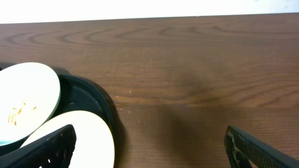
You point straight at the yellow plate located at [79, 140] after moving 12.3 centimetres left and 13.3 centimetres down.
The approach depth from the fingertips to the back plate located at [26, 100] is about 20.8 centimetres.
The straight-line distance between the gripper tips and the round tray located at [83, 99] is 27.8 centimetres.
The gripper's remaining advance to be level with the yellow plate located at [79, 140] is 13.0 centimetres.
Lining my fingers up with the back plate located at [26, 100] takes a sideways move of 26.7 centimetres left.
